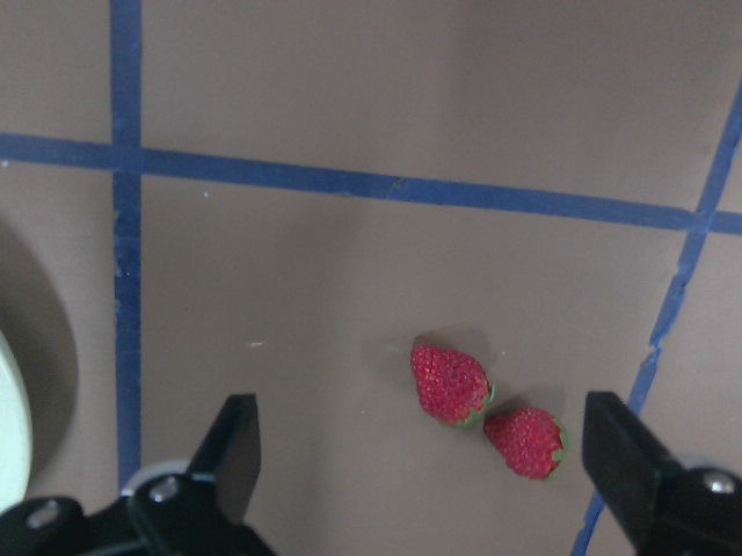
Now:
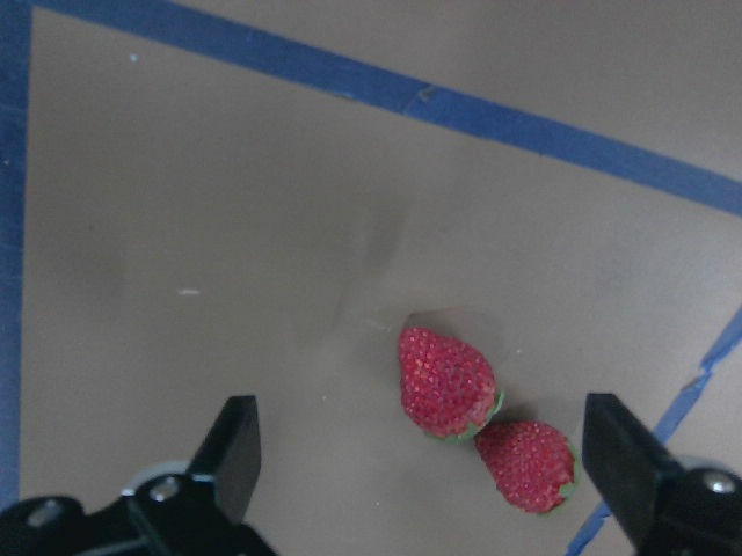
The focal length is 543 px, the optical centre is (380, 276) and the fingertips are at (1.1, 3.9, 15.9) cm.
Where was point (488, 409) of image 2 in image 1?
[484, 396]
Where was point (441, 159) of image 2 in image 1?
[417, 223]
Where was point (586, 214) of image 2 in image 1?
[529, 244]
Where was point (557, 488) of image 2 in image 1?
[549, 454]
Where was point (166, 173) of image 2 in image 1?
[232, 264]
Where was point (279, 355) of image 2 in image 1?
[324, 380]
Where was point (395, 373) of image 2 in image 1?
[411, 381]
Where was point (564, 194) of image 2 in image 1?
[509, 232]
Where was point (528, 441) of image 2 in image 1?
[522, 422]
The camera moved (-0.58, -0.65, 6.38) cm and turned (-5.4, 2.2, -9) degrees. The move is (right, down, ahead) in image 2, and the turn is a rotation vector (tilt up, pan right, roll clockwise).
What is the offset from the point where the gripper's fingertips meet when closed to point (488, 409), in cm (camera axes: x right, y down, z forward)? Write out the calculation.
In image 1: (484, 396)
Lens distortion: small
With the camera's turn undone = (484, 396) rotated by (5.4, -2.2, 9) degrees = (445, 356)
Shift in y = 356 - 409 = -53 px
Pixels from centre = 356 - 276 = 80 px
Depth = (focal length * move down - pixels from centre * move ahead) / shift = (543 * (-0.65) - 80 * 6.38) / (-53) = (-352.95 - 510.4) / (-53) = -863.35 / (-53) = 16.3 cm
Right of the camera = (x - centre x) * depth / focal length = (488 - 380) * 16.3 / 543 = 3.2 cm
Down from the camera = (y - centre y) * depth / focal length = (409 - 276) * 16.3 / 543 = 4.0 cm
Offset = (right, down, depth) - fingertips = (3.2, 4.0, 16.3) - (1.1, 3.9, 15.9) = (2.1, 0.1, 0.4) cm
Between the fingers? maybe
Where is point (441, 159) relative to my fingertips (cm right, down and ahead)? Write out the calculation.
In image 1: (417, 223)
Lens distortion: small
With the camera's turn undone = (417, 223) rotated by (5.4, -2.2, 9) degrees = (408, 176)
Shift in x = 408 - 441 = -33 px
Pixels from centre = 408 - 380 = 28 px
Depth = (focal length * move right - pixels from centre * move ahead) / shift = (543 * (-0.58) - 28 * 6.38) / (-33) = (-314.94 - 178.64) / (-33) = -493.58 / (-33) = 15.0 cm
Right of the camera = (x - centre x) * depth / focal length = (441 - 380) * 15.0 / 543 = 1.7 cm
Down from the camera = (y - centre y) * depth / focal length = (159 - 276) * 15.0 / 543 = -3.2 cm
Offset = (right, down, depth) - fingertips = (1.7, -3.2, 15.0) - (1.1, 3.9, 15.9) = (0.6, -7.1, -0.9) cm
Between the fingers? no
